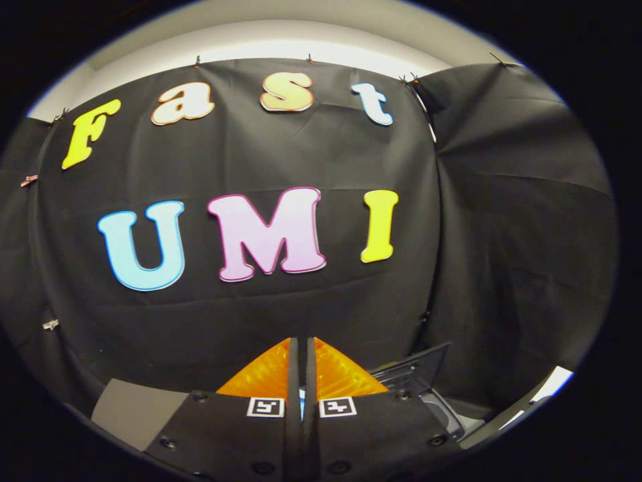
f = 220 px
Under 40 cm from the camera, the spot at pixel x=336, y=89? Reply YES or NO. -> NO
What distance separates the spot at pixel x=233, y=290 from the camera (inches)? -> 25.1 in
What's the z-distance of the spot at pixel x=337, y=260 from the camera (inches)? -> 29.4 in
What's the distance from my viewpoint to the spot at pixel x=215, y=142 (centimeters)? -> 57.0 cm
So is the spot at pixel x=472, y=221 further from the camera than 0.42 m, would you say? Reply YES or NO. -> YES
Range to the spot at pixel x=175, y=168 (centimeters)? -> 53.5 cm
